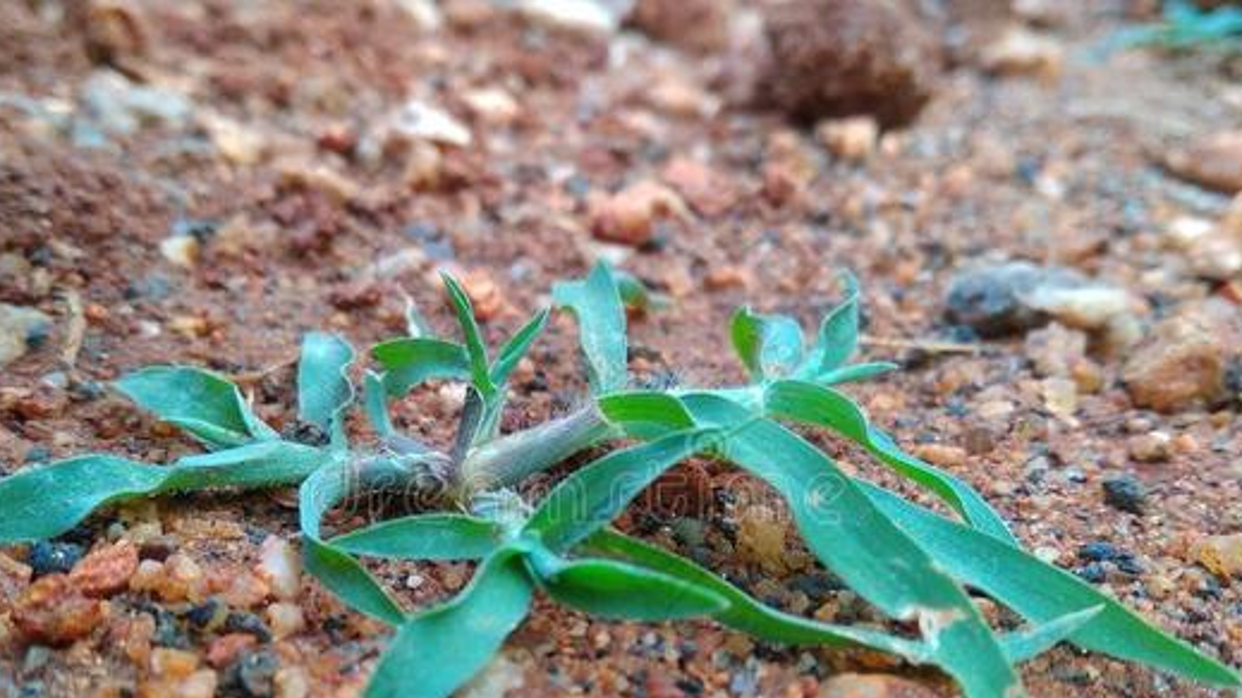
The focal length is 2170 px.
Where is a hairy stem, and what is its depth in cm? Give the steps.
Location: (530, 452)
Opposite edges: (455, 484), (604, 419)
Apparent span = √((604 − 455)² + (484 − 419)²) = 163 px
Physical span ≈ 1.3 cm
Depth = focal length × physical span ÷ apparent span = 2170 × 1.3 ÷ 163 = 17.3 cm
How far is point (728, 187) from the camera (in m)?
0.24
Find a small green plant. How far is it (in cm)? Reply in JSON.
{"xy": [585, 515], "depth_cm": 16.6}
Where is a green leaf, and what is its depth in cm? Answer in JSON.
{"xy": [898, 586], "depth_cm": 16.3}
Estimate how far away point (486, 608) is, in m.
0.16
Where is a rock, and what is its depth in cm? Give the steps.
Location: (1030, 299)
Opposite edges: (946, 297), (1130, 302)
Apparent span = √((1130 − 946)² + (302 − 297)²) = 184 px
Physical span ≈ 1.9 cm
Depth = focal length × physical span ÷ apparent span = 2170 × 1.9 ÷ 184 = 22.4 cm
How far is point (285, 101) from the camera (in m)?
0.24
